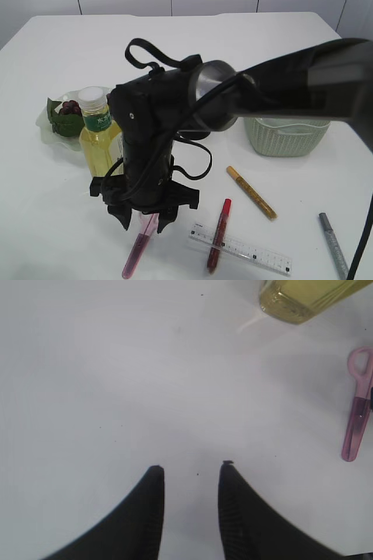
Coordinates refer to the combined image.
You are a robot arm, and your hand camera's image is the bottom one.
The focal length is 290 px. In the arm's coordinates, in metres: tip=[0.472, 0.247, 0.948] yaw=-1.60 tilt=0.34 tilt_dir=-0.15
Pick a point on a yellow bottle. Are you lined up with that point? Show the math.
Yellow bottle: pixel (302, 297)
Going straight down, the gripper lands at: (181, 435)
Error right in the image ≈ 0.105 m
Error up in the image ≈ 0.129 m
Image right, in the arm's axes = (cos(yaw), sin(yaw)) = (cos(-1.60), sin(-1.60)) = (-0.029, -1.000)
Image up, in the arm's axes = (-sin(yaw), cos(yaw)) = (1.000, -0.029)
Move = error right × image right + error up × image up = 0.105 × (-0.029, -1.000) + 0.129 × (1.000, -0.029) = (0.126, -0.109) m
Target = tip + move = (0.472, 0.247) + (0.126, -0.109) = (0.598, 0.138) m
Distance to move = √(0.126² + (-0.109)²) = 0.167 m
Lined up (within 0.02 m)? 0.167 ≥ 0.02, so no
